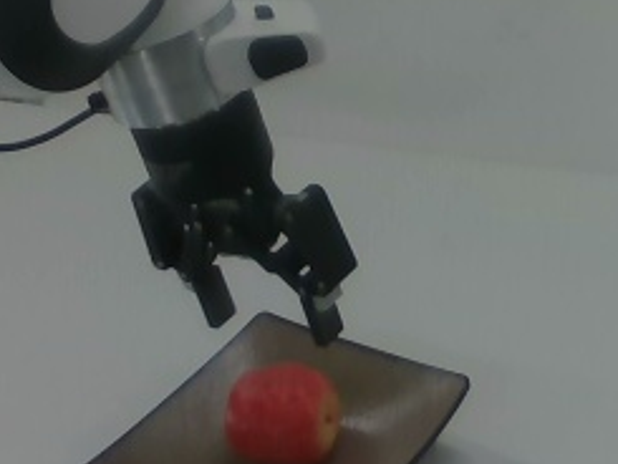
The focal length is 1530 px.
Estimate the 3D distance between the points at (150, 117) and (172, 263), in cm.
15.5
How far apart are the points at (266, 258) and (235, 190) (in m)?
0.048
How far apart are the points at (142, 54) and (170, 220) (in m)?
0.166
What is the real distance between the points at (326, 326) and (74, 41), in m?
0.260
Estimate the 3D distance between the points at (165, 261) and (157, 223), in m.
0.028
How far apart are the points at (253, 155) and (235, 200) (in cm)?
3.2
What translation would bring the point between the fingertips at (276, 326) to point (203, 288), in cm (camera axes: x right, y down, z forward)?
-4.7, -2.4, 0.7
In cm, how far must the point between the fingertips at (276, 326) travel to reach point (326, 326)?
5.5
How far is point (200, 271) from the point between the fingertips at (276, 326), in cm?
6.0
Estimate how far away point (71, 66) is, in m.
0.752
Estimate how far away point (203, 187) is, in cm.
87.4
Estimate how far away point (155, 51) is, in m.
0.826
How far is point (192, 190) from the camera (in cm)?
87.6
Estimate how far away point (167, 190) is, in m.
0.883
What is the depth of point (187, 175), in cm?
87.1
